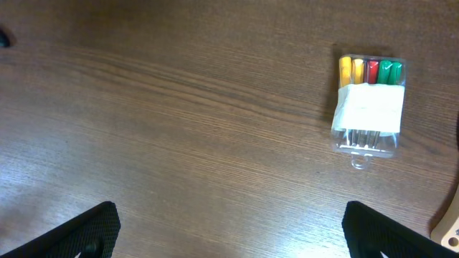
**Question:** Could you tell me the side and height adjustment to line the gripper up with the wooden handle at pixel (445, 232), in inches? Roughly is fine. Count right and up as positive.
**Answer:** [10, -6]

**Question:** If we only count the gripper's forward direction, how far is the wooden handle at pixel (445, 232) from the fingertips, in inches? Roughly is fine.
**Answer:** 5

